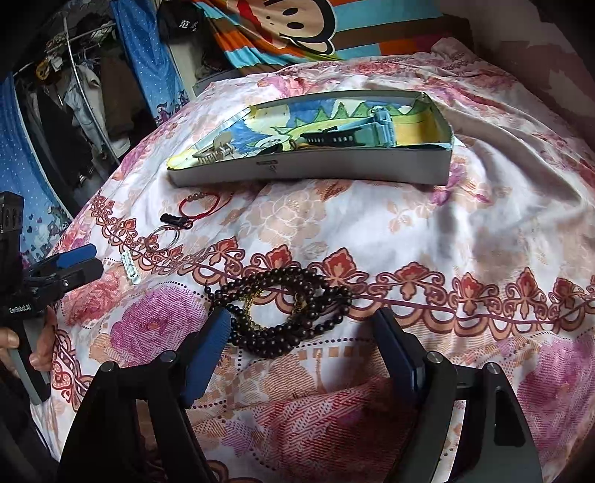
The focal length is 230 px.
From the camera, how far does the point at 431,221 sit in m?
0.154

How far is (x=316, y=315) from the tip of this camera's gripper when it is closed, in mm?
9

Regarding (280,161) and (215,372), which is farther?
(280,161)

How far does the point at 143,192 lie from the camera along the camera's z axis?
0.274 meters

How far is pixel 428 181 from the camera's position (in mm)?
163

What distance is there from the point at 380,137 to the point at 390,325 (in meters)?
0.169

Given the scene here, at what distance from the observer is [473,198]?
151 millimetres

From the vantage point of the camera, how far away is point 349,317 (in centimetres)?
12.4

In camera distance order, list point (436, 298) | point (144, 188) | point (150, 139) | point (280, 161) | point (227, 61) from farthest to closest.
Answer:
point (227, 61) → point (150, 139) → point (144, 188) → point (280, 161) → point (436, 298)

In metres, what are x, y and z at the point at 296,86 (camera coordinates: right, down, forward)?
(-0.010, -0.565, 0.640)

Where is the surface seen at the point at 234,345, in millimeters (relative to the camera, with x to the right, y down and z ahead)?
(-42, 61, 135)

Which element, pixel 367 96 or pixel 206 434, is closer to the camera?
pixel 206 434

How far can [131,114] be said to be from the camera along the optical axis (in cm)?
76.8

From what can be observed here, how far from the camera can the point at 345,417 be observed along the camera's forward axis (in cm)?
7.8

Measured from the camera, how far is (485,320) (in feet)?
0.305

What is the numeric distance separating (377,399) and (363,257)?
0.303ft

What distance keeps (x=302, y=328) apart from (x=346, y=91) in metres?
0.390

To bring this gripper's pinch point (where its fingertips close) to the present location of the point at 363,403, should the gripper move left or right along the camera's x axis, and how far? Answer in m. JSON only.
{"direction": "right", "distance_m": 0.027}

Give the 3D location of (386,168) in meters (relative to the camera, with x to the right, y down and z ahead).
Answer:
(0.071, -0.067, 0.169)

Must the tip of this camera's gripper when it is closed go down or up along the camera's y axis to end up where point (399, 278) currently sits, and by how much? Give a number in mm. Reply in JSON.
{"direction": "up", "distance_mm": 20}

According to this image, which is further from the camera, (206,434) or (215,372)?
(215,372)

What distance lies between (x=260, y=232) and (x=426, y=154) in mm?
144

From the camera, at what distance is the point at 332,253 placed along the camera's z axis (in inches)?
6.14

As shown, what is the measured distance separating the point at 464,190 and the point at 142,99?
1368mm

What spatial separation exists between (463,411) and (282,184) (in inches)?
8.95

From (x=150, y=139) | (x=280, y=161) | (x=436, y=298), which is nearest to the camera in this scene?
(x=436, y=298)

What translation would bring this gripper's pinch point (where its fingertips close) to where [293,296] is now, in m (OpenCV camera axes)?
(-0.005, -0.006, 0.022)
